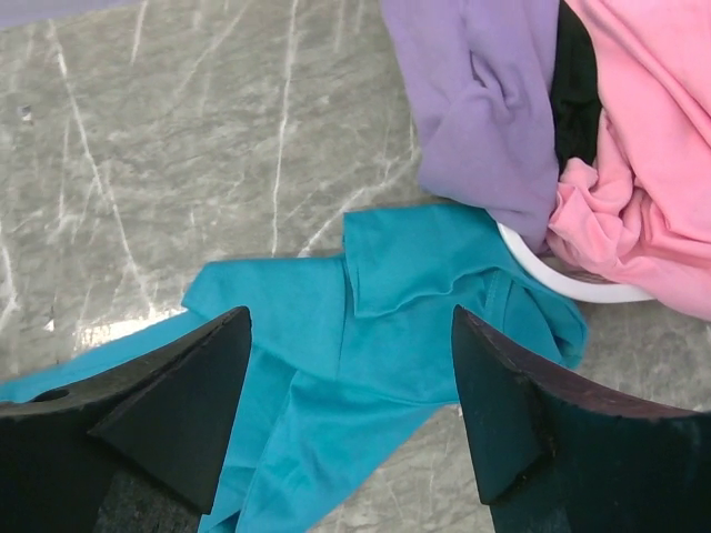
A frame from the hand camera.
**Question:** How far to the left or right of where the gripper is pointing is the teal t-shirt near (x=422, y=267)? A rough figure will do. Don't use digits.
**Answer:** Two inches to the right

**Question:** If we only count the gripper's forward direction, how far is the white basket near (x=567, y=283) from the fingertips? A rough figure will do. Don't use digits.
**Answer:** Four inches

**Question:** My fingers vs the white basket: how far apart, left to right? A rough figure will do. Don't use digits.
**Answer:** Five inches to the right

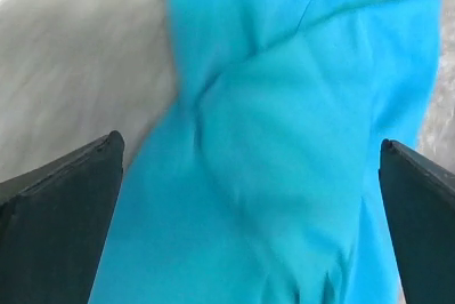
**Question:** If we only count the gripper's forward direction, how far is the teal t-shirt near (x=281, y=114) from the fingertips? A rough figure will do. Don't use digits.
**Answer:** Three inches

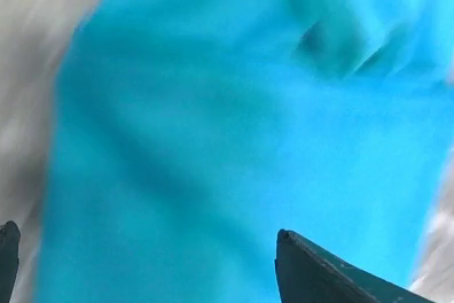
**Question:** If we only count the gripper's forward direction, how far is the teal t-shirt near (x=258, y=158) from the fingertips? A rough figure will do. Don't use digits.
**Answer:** Three inches

